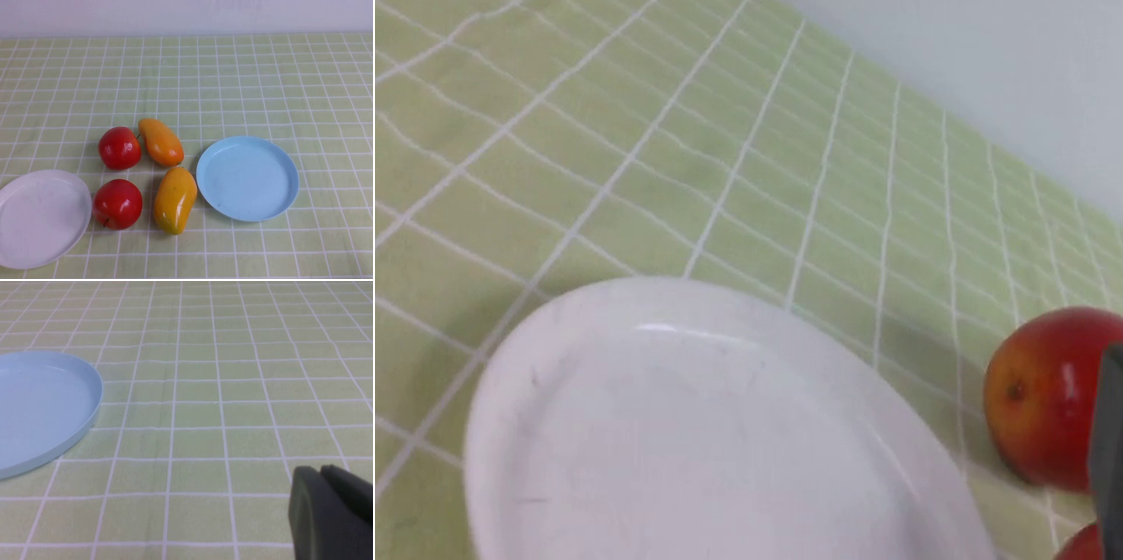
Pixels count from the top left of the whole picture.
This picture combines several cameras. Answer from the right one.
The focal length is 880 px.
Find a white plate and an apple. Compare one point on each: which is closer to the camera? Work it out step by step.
White plate: at (697, 431), depth ~ 30.5 cm
Apple: at (1045, 393), depth ~ 37.1 cm
Compare the depths: 30.5 < 37.1
Answer: white plate
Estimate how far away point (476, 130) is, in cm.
37.0
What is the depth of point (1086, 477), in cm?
37.4
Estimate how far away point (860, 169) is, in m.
0.569
